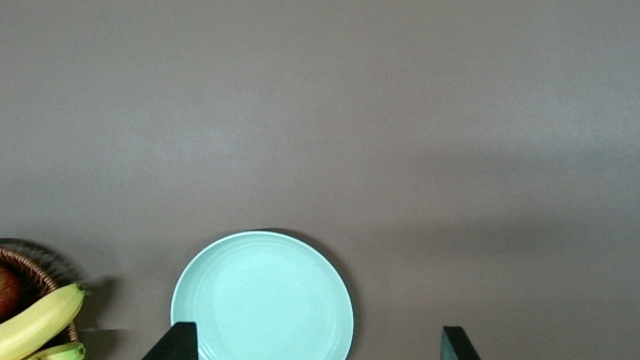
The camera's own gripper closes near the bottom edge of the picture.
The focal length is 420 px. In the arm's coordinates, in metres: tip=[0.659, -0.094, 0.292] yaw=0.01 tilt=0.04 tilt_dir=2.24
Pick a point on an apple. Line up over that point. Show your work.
Apple: pixel (11, 286)
Where the gripper would land: (343, 232)
Gap right in the picture ≈ -0.353 m
Gap up in the picture ≈ -0.046 m
Picture right, in the arm's axes = (cos(yaw), sin(yaw)) = (cos(0.01), sin(0.01)) = (1.000, 0.010)
Picture up, in the arm's axes = (-sin(yaw), cos(yaw)) = (-0.010, 1.000)
Move = gap right × picture right + gap up × picture up = -0.353 × (1.000, 0.010) + (-0.046) × (-0.010, 1.000) = (-0.353, -0.050) m
Target = tip + move = (0.659, -0.094) + (-0.353, -0.050) = (0.306, -0.144) m
Distance to move = √((-0.353)² + (-0.050)²) = 0.357 m
Lined up before the move (within 0.02 m)? 0.357 ≥ 0.02, so no
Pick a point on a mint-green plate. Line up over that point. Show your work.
Mint-green plate: pixel (268, 302)
Where the gripper would land: (343, 232)
Gap right in the picture ≈ -0.087 m
Gap up in the picture ≈ -0.078 m
Picture right, in the arm's axes = (cos(yaw), sin(yaw)) = (cos(0.01), sin(0.01)) = (1.000, 0.010)
Picture up, in the arm's axes = (-sin(yaw), cos(yaw)) = (-0.010, 1.000)
Move = gap right × picture right + gap up × picture up = -0.087 × (1.000, 0.010) + (-0.078) × (-0.010, 1.000) = (-0.086, -0.079) m
Target = tip + move = (0.659, -0.094) + (-0.086, -0.079) = (0.573, -0.173) m
Distance to move = √((-0.086)² + (-0.079)²) = 0.117 m
Lined up before the move (within 0.02 m)? 0.117 ≥ 0.02, so no
